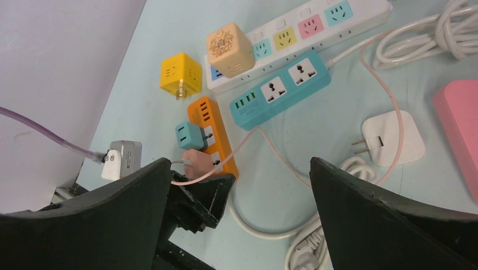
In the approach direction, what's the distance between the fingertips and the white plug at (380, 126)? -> 119 mm
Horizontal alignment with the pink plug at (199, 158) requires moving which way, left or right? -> left
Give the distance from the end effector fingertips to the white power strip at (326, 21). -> 309 mm
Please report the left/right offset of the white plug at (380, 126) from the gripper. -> right by 175 mm
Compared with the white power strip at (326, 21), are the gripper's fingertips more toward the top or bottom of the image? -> bottom
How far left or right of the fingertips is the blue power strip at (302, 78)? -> right by 90 mm
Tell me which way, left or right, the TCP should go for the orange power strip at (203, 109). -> left
